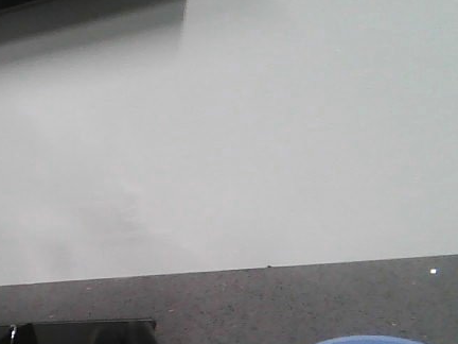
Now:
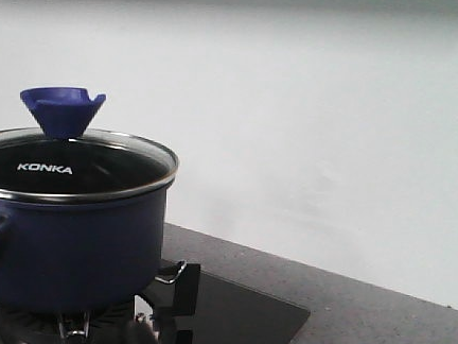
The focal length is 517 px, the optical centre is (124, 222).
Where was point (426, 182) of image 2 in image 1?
[208, 169]
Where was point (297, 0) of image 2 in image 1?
[41, 48]
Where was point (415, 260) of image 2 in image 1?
[228, 238]
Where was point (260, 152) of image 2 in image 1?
[66, 190]
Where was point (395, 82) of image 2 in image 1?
[150, 94]
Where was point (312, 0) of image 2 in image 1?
[53, 44]
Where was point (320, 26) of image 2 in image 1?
[70, 64]
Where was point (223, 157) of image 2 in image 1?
[36, 206]
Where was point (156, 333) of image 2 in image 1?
out of view
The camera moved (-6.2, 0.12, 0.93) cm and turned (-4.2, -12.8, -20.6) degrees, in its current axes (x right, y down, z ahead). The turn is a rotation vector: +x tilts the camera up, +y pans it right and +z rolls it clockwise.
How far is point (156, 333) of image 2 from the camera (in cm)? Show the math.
In image 1: out of view, so can't triangulate
Estimated depth ≈ 43.0 cm
